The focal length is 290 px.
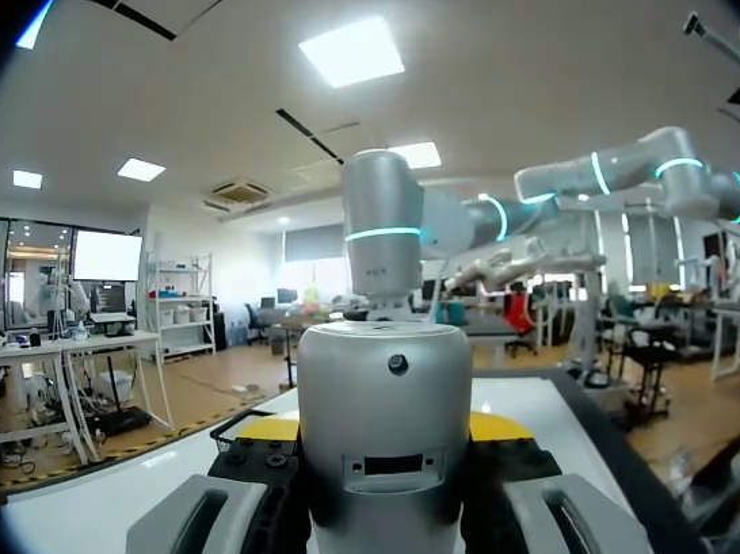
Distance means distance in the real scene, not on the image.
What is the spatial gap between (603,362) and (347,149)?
11.459 feet

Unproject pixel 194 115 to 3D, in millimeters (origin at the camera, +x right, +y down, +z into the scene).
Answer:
(-1659, -1511, 1997)

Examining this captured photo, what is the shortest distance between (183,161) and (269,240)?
3.283m

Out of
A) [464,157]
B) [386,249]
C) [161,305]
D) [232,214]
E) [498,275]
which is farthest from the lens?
[232,214]

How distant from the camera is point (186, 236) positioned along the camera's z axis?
438.9cm

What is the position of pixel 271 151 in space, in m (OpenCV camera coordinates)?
(-1.148, -1.456, 2.959)

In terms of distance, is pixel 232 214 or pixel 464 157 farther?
pixel 232 214

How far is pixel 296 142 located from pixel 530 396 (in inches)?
123.44

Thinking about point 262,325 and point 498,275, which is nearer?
point 498,275

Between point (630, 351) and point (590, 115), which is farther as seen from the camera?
point (590, 115)

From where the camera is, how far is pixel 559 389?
49.7 cm

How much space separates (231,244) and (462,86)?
16.132ft

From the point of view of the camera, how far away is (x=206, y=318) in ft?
14.664

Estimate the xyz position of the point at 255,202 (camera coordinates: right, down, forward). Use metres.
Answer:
(-1.982, -1.291, 4.572)

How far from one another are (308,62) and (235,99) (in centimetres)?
75.9

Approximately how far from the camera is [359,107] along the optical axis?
2298mm

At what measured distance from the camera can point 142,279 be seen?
3.621 meters

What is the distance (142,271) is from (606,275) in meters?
7.699

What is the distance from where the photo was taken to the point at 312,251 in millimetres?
5449

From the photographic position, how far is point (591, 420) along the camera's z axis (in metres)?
0.327

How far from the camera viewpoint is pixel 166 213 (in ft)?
13.184

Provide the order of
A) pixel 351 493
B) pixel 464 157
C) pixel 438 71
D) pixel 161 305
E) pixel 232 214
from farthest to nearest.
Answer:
1. pixel 232 214
2. pixel 161 305
3. pixel 464 157
4. pixel 438 71
5. pixel 351 493

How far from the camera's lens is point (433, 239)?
0.398 m
